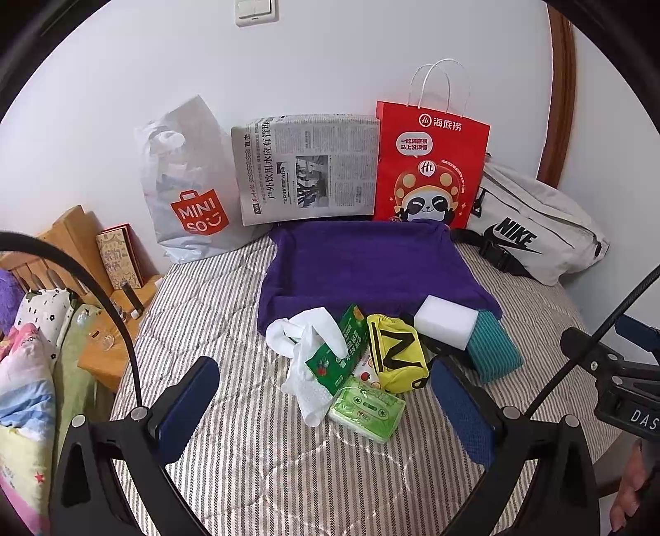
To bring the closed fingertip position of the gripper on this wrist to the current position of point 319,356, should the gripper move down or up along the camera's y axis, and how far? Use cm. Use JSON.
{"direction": "down", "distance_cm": 4.8}

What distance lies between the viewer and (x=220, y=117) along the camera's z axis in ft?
1.30

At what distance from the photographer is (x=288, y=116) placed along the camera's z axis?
1.285 feet

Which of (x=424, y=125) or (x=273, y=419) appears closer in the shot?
(x=273, y=419)

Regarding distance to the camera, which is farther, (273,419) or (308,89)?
(308,89)

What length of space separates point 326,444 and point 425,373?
0.493ft

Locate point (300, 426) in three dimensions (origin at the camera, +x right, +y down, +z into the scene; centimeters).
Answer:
(-3.0, 17.0, 27.1)

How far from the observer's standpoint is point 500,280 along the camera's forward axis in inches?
17.36

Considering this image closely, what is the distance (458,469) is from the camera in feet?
0.71

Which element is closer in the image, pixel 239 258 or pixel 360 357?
pixel 360 357

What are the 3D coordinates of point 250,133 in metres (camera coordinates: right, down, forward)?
(-0.131, -0.267, 0.372)

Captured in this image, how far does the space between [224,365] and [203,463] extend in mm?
146

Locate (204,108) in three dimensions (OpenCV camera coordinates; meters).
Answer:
(-0.177, -0.259, 0.271)

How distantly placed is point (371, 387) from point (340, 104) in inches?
19.34

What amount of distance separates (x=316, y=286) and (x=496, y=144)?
22.53 inches

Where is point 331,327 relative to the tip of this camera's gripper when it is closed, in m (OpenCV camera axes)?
(0.007, 0.012, 0.151)

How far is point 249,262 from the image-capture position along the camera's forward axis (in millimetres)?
471

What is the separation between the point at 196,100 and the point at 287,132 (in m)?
0.17

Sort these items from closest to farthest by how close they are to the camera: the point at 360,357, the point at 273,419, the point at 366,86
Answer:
the point at 273,419, the point at 360,357, the point at 366,86

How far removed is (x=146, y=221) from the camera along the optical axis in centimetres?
55.3

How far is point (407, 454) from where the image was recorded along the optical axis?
0.24m

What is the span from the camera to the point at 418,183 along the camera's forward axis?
45.0 cm

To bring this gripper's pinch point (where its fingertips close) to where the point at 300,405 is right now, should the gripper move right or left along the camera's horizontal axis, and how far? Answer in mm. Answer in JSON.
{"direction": "left", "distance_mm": 29}

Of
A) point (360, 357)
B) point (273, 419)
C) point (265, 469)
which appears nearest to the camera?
point (265, 469)

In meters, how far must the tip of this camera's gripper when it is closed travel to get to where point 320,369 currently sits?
0.17

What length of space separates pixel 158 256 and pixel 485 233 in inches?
34.51

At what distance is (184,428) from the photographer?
2.76 inches
